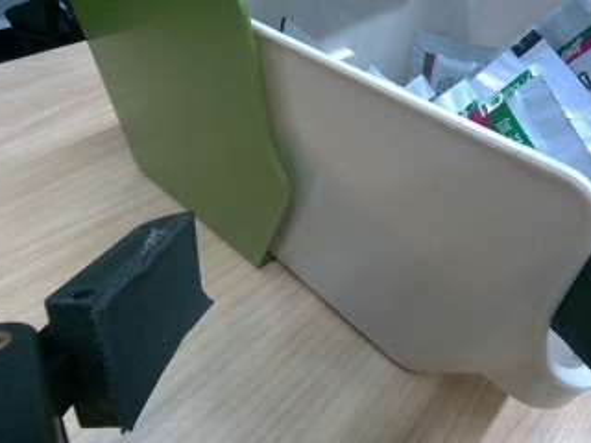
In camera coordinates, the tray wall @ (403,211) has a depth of 3.9 inches.
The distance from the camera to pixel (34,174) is 10.4 inches.
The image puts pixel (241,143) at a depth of 5.6 inches.
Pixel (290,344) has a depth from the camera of 6.7 inches.
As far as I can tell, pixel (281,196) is 5.5 inches from the camera.
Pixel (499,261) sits 3.3 inches from the camera.
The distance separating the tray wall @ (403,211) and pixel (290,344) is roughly 3.7 inches.
